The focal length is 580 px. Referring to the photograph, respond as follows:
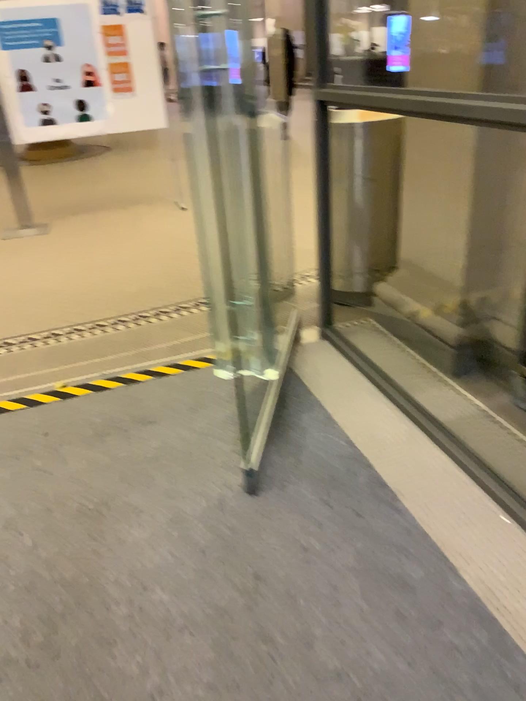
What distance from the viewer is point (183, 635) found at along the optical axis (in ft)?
4.88

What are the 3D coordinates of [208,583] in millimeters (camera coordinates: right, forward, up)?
(-150, 1626, -674)

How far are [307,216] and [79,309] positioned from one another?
152 centimetres

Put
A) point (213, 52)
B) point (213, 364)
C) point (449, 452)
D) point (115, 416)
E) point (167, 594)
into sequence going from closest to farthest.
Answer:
point (213, 52) → point (167, 594) → point (449, 452) → point (115, 416) → point (213, 364)

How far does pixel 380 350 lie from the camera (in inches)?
110

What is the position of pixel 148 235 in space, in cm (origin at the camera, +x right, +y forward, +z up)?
(-96, 492, 91)

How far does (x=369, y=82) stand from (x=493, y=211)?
29.4 inches

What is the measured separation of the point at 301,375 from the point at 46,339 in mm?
1472

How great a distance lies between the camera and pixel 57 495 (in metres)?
2.02

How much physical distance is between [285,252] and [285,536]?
5.73 feet

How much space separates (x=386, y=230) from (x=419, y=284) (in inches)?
14.2

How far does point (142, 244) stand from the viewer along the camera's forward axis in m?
4.71

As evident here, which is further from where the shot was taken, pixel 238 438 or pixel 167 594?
pixel 238 438

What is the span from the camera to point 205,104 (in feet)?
4.90

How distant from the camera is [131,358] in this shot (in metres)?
2.91

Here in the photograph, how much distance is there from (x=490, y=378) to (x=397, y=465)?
767 mm

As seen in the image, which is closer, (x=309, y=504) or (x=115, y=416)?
(x=309, y=504)

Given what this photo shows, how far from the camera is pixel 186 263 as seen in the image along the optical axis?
13.7ft

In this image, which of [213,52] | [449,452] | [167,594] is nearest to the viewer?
[213,52]

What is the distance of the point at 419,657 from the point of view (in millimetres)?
1380

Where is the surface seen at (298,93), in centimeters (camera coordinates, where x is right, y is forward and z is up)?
(17, 263, 113)

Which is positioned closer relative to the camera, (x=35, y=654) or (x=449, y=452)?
(x=35, y=654)

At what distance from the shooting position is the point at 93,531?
6.07 ft
